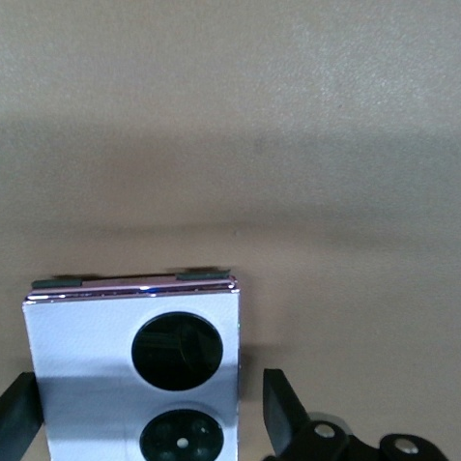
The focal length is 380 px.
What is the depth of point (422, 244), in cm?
13.9
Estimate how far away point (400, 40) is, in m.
0.119
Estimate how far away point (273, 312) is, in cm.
14.6
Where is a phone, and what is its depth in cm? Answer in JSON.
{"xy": [134, 355], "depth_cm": 13.2}
